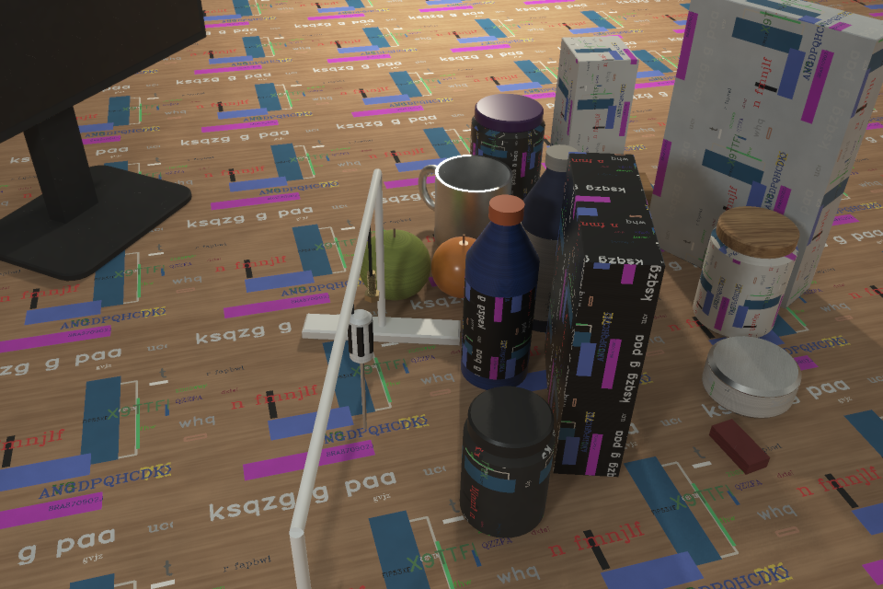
[request] Along the viewing direction, how far away is the screwdriver at (361, 347)? I need it in centimeters. No need to be exact.
[reply] Roughly 61 cm.
[request] Along the viewing direction, how far away is the jar at (746, 271)? I need it in centimeters. No need to be exact.
[reply] Roughly 80 cm.
[request] Along the viewing direction, how far away is the box at (600, 311)? I need it in centimeters. No need to be exact.
[reply] Roughly 60 cm.
[request] Along the viewing direction, how far away is the can at (751, 376)? I need it in centimeters. No need to be exact.
[reply] Roughly 76 cm.
[request] Along the viewing direction, how far away is point (128, 188)? I need it in centimeters. No need to be exact.
[reply] Roughly 106 cm.
